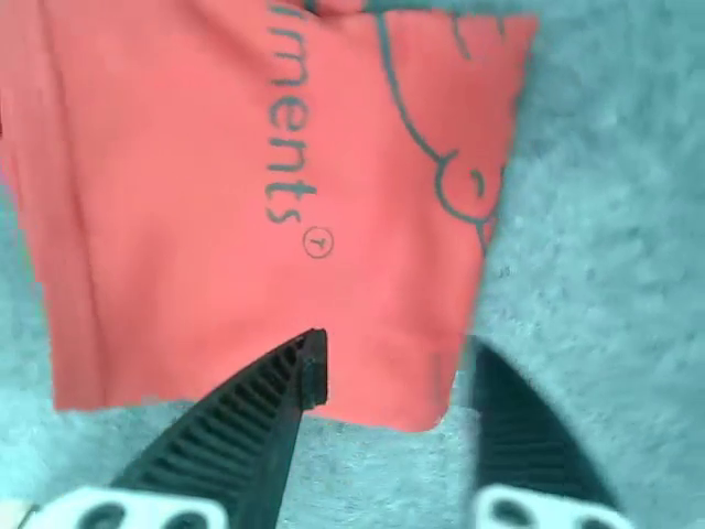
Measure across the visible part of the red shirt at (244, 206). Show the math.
Physical size ≈ 18.7 cm
Endpoints: (9, 191), (494, 223)
Size in pixels = √((494 - 9)² + (223 - 191)²) = 486 px
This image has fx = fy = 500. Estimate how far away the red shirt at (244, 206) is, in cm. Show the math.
Depth = focal length · physical size / size in pixels = 500 · 18.7 / 486 = 19.2 cm
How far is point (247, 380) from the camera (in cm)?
10.9
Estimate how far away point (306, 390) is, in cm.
11.9
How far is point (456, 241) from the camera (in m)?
0.189
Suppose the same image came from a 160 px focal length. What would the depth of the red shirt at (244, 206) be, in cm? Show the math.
Depth = focal length · physical size / size in pixels = 160 · 18.7 / 486 = 6.2 cm
